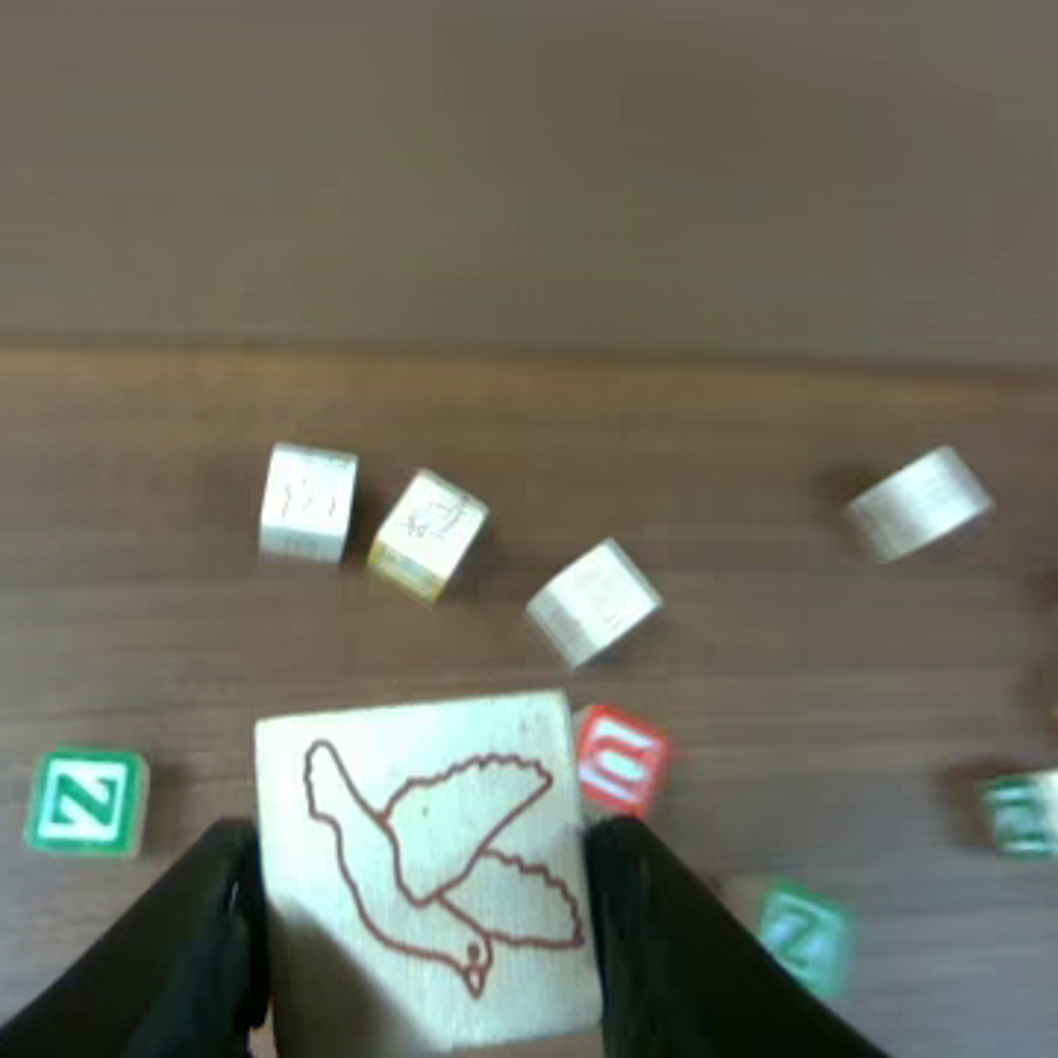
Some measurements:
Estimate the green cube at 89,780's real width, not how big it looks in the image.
3.3 cm.
